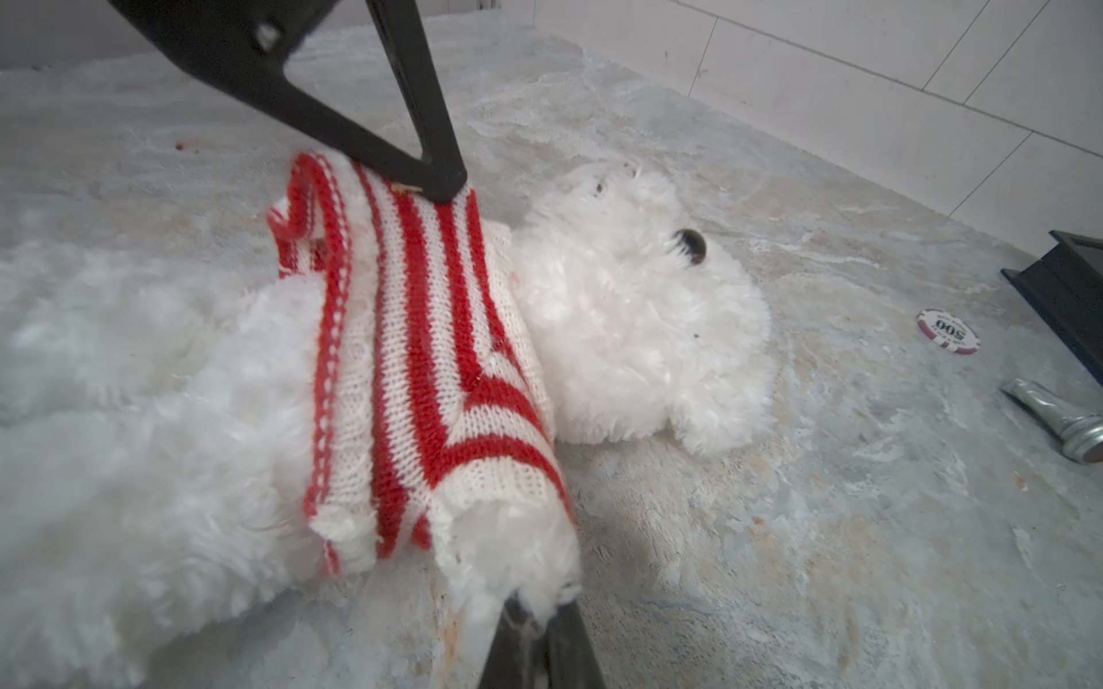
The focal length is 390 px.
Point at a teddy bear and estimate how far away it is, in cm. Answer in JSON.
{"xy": [239, 420], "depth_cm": 10.1}
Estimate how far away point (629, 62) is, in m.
0.572
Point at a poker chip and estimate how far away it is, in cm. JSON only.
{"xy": [948, 331], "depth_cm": 28.5}
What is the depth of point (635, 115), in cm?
45.2
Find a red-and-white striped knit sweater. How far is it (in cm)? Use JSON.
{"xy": [431, 398], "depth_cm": 11.1}
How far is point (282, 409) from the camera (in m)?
0.103
